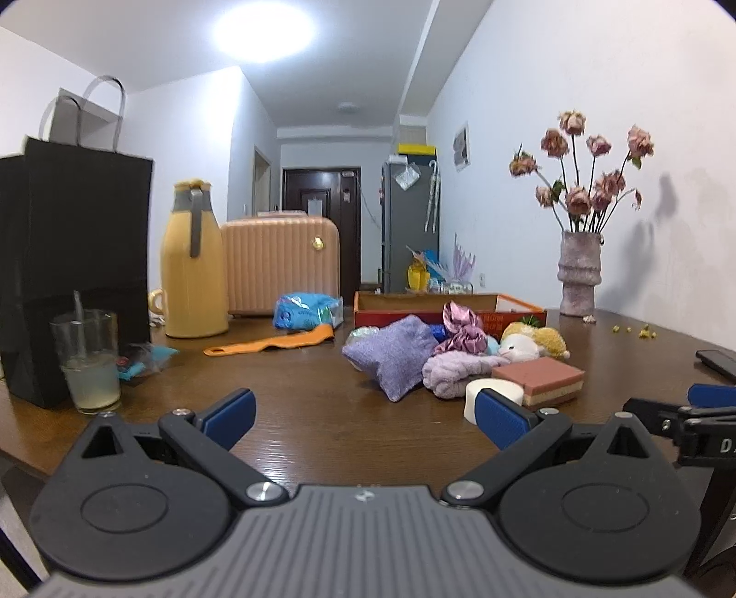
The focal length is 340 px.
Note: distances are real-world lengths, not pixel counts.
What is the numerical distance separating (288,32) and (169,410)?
3.056 m

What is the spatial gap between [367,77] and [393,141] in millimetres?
1565

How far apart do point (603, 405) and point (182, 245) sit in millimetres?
714

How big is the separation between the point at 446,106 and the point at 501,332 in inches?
120.11

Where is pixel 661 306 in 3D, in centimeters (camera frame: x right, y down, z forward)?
(83.1, -0.2, 70.5)

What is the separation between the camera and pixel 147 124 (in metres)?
2.590

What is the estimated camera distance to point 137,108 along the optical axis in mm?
2548

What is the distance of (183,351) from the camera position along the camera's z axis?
1.726ft

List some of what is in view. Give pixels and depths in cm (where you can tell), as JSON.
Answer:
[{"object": "orange strip", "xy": [272, 343], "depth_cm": 58.3}, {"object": "pink layered sponge", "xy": [537, 377], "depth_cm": 34.1}, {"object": "lilac cloth", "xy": [456, 370], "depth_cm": 37.0}, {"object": "purple pillow", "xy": [391, 356], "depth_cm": 39.8}, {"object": "yellow jug", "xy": [193, 262], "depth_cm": 58.9}, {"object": "black paper bag", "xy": [69, 275]}]

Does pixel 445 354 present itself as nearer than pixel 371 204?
Yes

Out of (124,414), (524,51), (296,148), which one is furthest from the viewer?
(296,148)

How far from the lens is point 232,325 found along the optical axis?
735mm

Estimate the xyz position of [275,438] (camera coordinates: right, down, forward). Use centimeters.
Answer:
(-8.3, 11.9, 28.8)

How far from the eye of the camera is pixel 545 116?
1.239 metres

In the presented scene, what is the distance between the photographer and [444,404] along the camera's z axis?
1.195 ft

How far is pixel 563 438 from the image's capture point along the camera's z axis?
7.9 centimetres

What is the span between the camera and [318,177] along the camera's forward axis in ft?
16.401

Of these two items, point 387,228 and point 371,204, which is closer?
point 387,228
